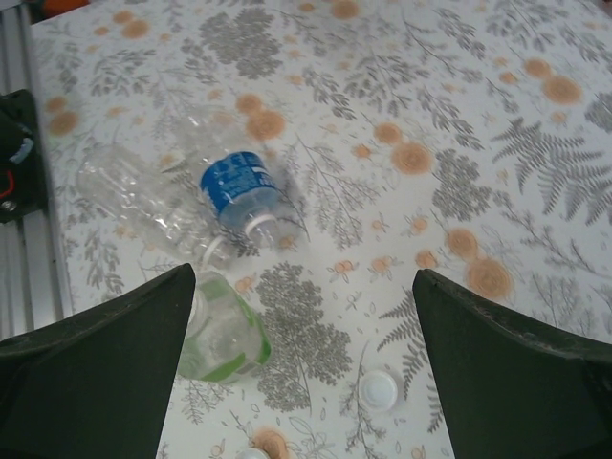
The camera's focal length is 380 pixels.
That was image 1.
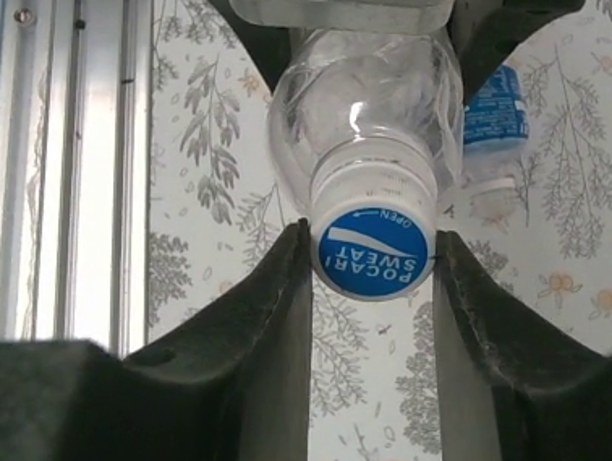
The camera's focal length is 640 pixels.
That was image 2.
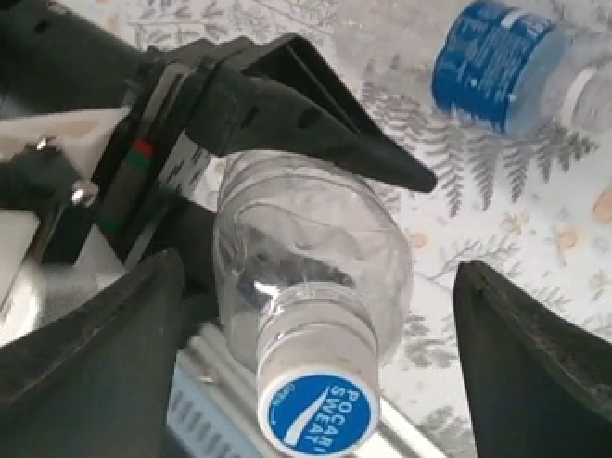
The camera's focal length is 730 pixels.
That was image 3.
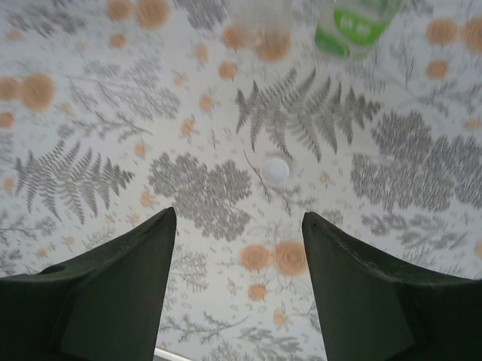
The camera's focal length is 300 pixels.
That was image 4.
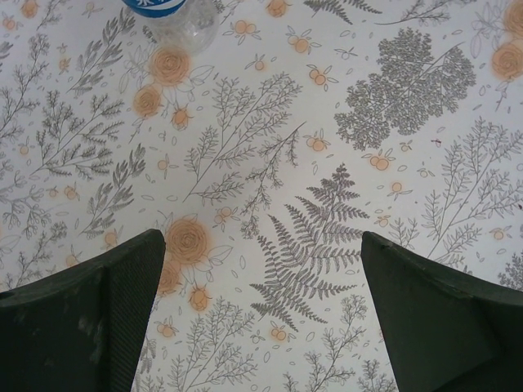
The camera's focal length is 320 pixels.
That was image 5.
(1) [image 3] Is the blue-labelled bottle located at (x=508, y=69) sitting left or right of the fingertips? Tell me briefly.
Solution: My answer: right.
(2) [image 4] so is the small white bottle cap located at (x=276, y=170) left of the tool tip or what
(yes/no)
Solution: no
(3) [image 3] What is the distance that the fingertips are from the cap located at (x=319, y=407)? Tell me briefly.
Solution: About 4.2 centimetres from the cap located at (x=319, y=407).
